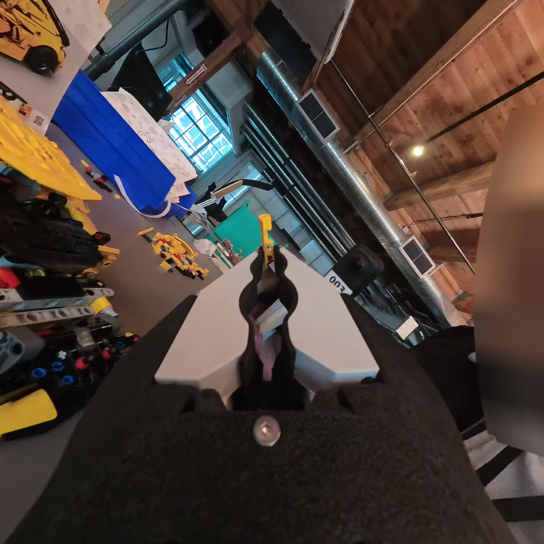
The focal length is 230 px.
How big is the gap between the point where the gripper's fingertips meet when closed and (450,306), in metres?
5.108

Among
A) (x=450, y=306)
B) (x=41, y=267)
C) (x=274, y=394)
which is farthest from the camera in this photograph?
(x=450, y=306)

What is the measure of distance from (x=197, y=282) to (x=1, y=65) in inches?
14.12

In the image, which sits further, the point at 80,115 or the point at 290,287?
the point at 80,115

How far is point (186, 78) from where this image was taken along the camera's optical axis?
370.0 centimetres

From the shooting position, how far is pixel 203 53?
4.812 metres

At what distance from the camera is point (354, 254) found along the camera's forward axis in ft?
0.895

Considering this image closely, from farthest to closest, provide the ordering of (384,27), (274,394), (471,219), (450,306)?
(450,306) → (471,219) → (384,27) → (274,394)

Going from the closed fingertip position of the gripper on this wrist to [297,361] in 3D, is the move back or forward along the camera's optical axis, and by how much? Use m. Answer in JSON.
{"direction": "back", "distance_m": 0.082}

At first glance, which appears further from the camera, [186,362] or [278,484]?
[186,362]

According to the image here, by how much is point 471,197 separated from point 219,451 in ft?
13.641

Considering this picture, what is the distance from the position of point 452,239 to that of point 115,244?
380.0 centimetres

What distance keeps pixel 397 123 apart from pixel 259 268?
13.398 feet

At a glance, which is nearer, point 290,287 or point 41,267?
point 290,287

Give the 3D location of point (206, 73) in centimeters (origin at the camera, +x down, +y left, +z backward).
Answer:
(-327.2, 107.1, -375.8)

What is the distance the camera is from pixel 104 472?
4.4cm

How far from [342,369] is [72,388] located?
0.126 meters

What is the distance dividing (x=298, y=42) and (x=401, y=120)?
3.207 metres

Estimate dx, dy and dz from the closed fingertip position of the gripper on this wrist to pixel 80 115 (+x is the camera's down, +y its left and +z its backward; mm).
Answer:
(-278, 357, -274)

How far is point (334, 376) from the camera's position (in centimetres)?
6.5

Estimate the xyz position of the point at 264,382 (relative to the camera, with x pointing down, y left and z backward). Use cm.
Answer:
(12.5, 0.9, -25.7)

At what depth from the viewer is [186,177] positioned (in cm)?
59.2

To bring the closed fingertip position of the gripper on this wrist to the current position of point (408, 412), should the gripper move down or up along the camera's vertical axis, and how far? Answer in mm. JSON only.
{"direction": "down", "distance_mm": 49}

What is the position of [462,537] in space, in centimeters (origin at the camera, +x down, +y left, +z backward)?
(4.3, -3.1, -3.7)

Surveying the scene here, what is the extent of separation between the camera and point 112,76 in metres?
3.652

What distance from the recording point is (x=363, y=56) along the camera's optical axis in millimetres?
2868

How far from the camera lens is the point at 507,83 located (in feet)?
6.634
